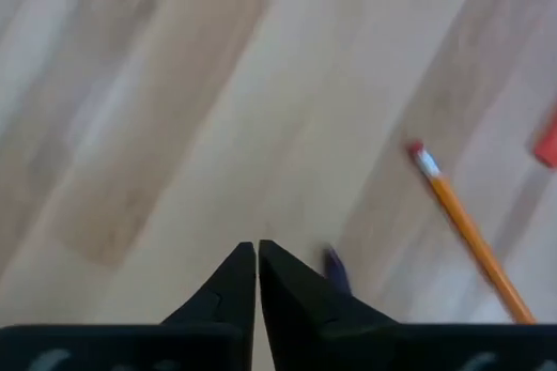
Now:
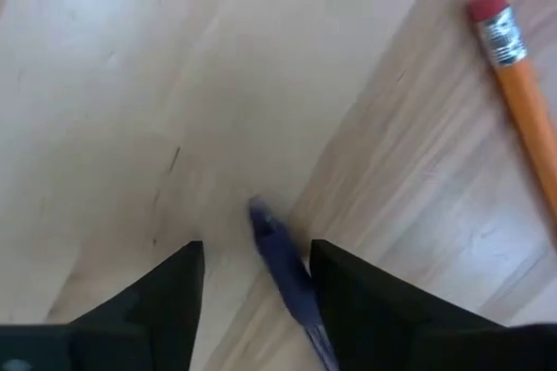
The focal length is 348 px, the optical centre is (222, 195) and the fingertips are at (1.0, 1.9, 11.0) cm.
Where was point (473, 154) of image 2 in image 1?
[424, 224]
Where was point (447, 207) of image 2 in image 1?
[416, 257]
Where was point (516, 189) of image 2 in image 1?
[452, 243]
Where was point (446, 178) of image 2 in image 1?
[411, 240]
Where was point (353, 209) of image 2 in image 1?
[362, 260]
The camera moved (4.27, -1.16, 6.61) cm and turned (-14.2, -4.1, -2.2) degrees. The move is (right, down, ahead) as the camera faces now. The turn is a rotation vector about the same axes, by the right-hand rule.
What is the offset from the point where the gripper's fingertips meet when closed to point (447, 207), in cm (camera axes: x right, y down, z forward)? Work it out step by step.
Same point in image 1: (416, 257)
Lens distortion: small
Without the rotation = (416, 257) rotated by (14.2, 4.1, 2.2) degrees = (446, 179)
Shift in y = 179 - 207 = -28 px
Pixels from centre = 179 - 195 = -16 px
Depth = (focal length * move down - pixels from centre * move ahead) / shift = (348 * (-1.16) - (-16) * 6.61) / (-28) = (-403.68 - (-105.76)) / (-28) = -297.92 / (-28) = 10.6 cm
Right of the camera = (x - centre x) * depth / focal length = (447 - 222) * 10.6 / 348 = 6.9 cm
Down from the camera = (y - centre y) * depth / focal length = (207 - 195) * 10.6 / 348 = 0.4 cm
Offset = (right, down, depth) - fingertips = (6.9, 0.4, 10.6) - (1.0, 1.9, 11.0) = (5.9, -1.5, -0.4) cm
If I closed now, would that point be between the fingertips? no
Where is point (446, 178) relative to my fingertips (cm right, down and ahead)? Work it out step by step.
Same point in image 1: (411, 240)
Lens distortion: small, but the parallax is too slight for a reliable depth
Depth by eye ~ 9.7 cm
Right of the camera = (x - centre x) * depth / focal length = (446 - 222) * 9.7 / 348 = 6.2 cm
Down from the camera = (y - centre y) * depth / focal length = (178 - 195) * 9.7 / 348 = -0.5 cm
Offset = (right, down, depth) - fingertips = (6.2, -0.5, 9.7) - (1.0, 1.9, 11.0) = (5.2, -2.4, -1.3) cm
If I closed now, would that point be between the fingertips? no
